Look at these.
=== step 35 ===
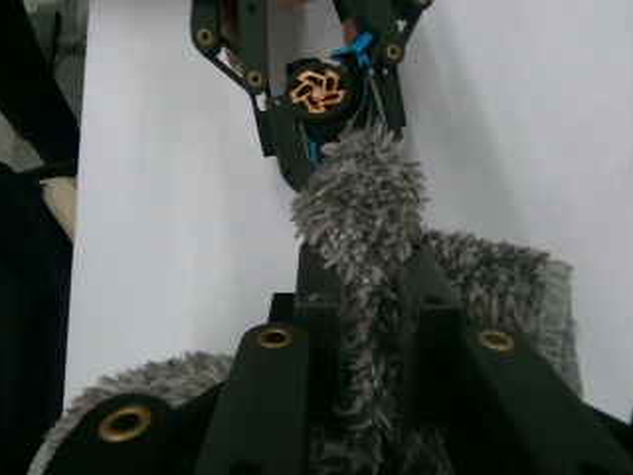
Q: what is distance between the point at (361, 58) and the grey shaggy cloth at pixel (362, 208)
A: Approximately 0.090 m
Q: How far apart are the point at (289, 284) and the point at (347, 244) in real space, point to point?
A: Approximately 0.105 m
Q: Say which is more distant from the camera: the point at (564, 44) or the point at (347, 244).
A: The point at (564, 44)
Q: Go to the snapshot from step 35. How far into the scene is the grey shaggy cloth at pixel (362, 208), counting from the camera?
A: Approximately 0.092 m
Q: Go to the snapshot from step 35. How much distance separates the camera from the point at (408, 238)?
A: Approximately 0.092 m
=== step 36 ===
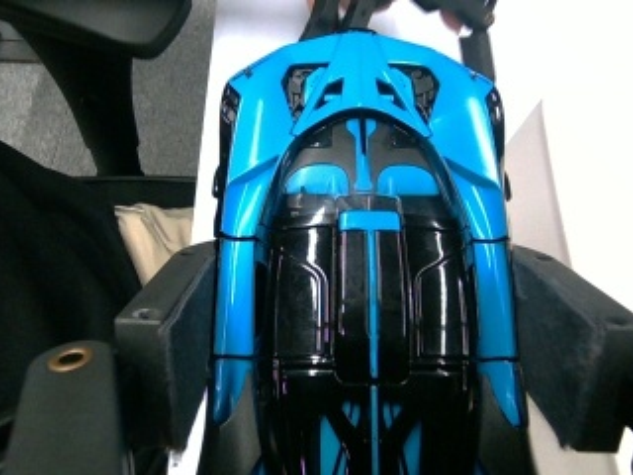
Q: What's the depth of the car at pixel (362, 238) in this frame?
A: Approximately 0.083 m
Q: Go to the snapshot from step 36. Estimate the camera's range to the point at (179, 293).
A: Approximately 0.074 m
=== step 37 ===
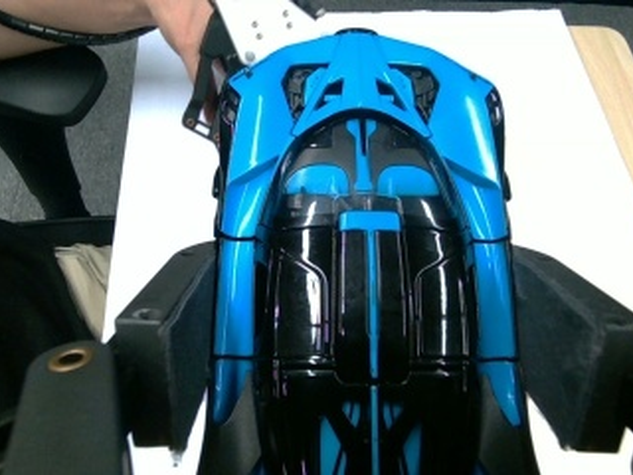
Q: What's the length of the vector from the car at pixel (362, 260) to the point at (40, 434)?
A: Approximately 0.055 m
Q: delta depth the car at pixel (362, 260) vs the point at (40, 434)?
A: Approximately 0.032 m
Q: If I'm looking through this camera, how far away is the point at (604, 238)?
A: Approximately 0.407 m
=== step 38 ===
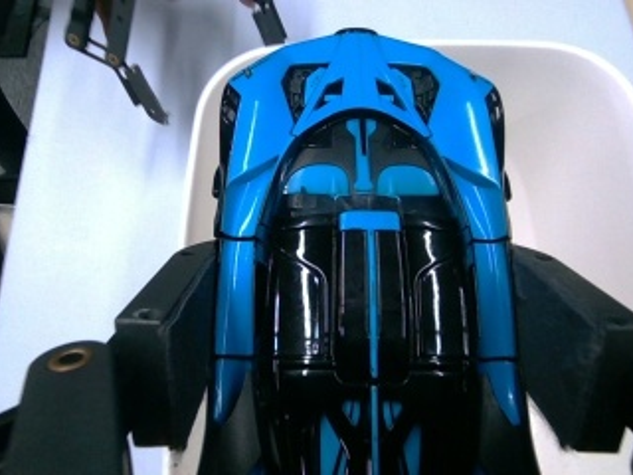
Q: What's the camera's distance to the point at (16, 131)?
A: Approximately 0.527 m
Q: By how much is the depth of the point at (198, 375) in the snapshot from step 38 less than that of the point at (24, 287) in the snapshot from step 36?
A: 0.220 m
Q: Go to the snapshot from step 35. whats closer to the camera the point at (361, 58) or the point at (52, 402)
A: The point at (361, 58)
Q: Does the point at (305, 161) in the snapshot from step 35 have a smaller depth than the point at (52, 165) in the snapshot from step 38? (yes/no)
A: Yes
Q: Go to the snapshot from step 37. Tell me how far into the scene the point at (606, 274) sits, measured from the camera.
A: Approximately 0.391 m
